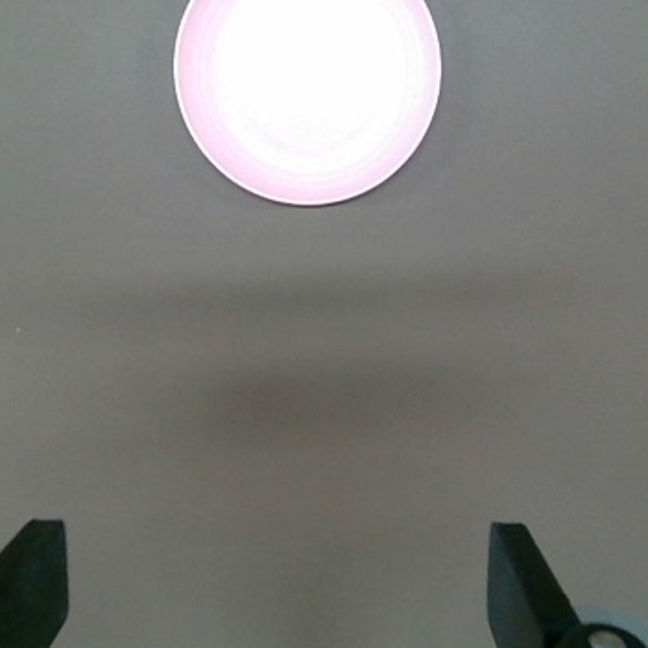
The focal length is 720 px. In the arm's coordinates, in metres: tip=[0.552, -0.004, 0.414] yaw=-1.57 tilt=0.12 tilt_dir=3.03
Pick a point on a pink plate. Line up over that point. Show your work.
Pink plate: pixel (309, 65)
Spot straight below the gripper: (319, 237)
Error right in the picture ≈ -0.004 m
Error up in the picture ≈ 0.133 m
Picture right, in the arm's axes = (cos(yaw), sin(yaw)) = (cos(-1.57), sin(-1.57)) = (0.001, -1.000)
Picture up, in the arm's axes = (-sin(yaw), cos(yaw)) = (1.000, 0.001)
Move = error right × picture right + error up × picture up = -0.004 × (0.001, -1.000) + 0.133 × (1.000, 0.001) = (0.133, 0.004) m
Goal = tip + move = (0.552, -0.004) + (0.133, 0.004) = (0.685, 0.000) m
Distance to move = √(0.133² + 0.004²) = 0.133 m
Lined up to begin with (within 0.02 m)? 0.133 ≥ 0.02, so no
